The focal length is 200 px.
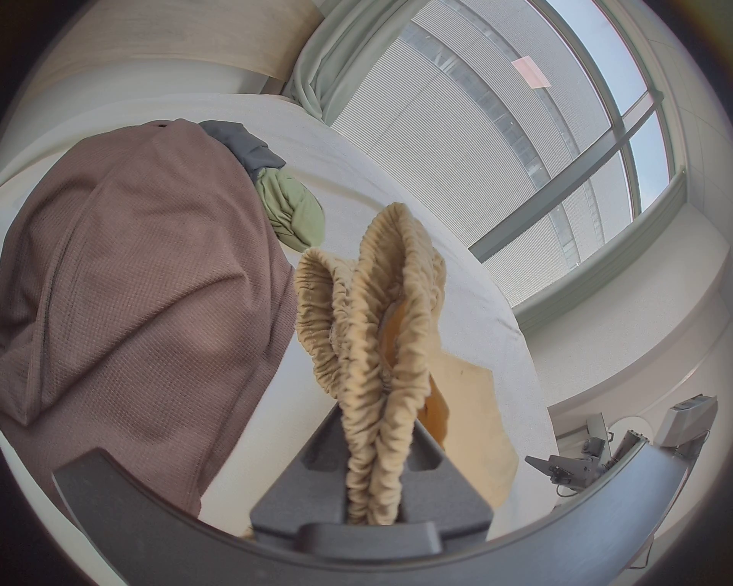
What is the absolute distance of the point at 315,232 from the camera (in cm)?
24.4

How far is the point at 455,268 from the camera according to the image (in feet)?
2.152

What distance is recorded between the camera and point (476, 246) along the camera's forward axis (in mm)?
1354

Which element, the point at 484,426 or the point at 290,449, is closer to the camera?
the point at 290,449

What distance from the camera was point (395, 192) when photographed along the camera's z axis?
0.745 m

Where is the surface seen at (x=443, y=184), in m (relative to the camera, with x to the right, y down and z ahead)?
(0.492, -0.692, 1.115)

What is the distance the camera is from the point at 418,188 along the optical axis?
114.4 cm

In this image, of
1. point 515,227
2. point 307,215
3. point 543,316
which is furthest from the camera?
point 543,316

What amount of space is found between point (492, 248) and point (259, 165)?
1487 millimetres

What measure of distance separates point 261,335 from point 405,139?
125.2 cm

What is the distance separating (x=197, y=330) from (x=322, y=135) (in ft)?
2.653

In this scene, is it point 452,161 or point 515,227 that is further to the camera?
point 515,227

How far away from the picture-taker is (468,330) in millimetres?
446

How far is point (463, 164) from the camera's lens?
3.300 feet

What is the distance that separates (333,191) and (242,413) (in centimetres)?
40.6

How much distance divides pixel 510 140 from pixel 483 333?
48.31 inches

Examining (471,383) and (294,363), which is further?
(471,383)

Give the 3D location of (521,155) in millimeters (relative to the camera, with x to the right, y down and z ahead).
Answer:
(989, -880, 890)

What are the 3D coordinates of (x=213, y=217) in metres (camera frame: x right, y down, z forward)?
(-0.134, -0.066, 0.139)

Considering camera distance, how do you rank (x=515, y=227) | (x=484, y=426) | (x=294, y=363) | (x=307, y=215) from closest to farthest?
(x=294, y=363) < (x=307, y=215) < (x=484, y=426) < (x=515, y=227)

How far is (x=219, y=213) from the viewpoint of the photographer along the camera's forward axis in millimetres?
146

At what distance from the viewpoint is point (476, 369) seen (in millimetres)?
350

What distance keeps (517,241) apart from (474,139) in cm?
77.7
